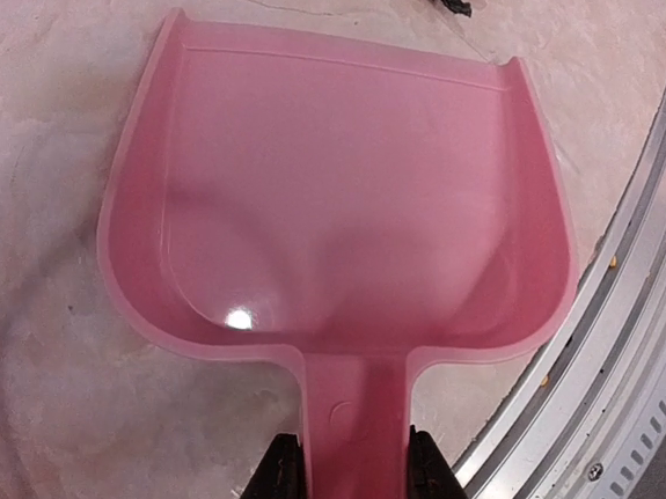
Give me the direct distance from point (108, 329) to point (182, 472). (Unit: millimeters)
59
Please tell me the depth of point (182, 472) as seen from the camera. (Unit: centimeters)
12.9
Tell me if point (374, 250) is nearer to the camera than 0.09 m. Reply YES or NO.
NO
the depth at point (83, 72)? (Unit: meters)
0.129
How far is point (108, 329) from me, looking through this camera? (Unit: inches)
5.0
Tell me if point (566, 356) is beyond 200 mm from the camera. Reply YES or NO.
NO
